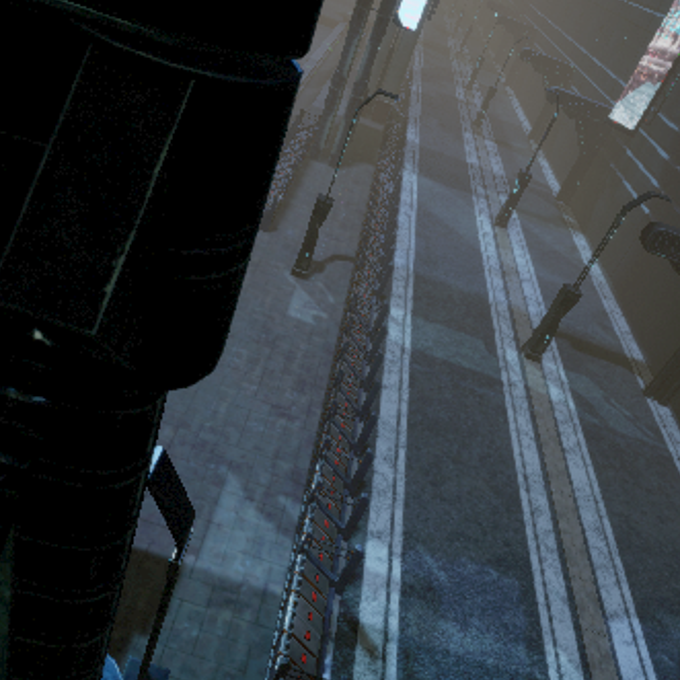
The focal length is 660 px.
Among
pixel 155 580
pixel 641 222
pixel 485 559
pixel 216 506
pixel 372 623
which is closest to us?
pixel 155 580

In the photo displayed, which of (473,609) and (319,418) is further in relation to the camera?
(319,418)

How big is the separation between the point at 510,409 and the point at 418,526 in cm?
591

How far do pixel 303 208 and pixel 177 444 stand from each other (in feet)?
44.6

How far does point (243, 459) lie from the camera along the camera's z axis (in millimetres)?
13033

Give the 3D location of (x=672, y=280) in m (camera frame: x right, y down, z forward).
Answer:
(11.39, -1.93, 23.52)

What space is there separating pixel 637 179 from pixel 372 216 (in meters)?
13.4

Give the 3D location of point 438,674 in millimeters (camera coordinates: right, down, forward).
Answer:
(1614, 5534, 10554)

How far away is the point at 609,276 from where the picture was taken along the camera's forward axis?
94.8 feet

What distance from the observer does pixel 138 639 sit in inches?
366

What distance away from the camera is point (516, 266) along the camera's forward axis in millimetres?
26769

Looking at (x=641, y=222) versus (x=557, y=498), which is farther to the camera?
(x=641, y=222)

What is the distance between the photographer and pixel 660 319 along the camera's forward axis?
77.9ft

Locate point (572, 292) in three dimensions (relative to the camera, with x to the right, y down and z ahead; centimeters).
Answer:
(659, -126, 1934)

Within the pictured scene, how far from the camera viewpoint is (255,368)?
1561 cm

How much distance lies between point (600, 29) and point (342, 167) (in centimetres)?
2324

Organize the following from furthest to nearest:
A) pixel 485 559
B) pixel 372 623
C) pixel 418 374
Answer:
1. pixel 418 374
2. pixel 485 559
3. pixel 372 623

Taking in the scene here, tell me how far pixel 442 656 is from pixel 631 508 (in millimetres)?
7557

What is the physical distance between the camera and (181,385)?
4.44 feet

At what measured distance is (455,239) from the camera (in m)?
26.8

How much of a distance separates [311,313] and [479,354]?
526 centimetres

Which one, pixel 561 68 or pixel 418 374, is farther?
pixel 561 68

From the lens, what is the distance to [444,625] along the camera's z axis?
37.4 ft
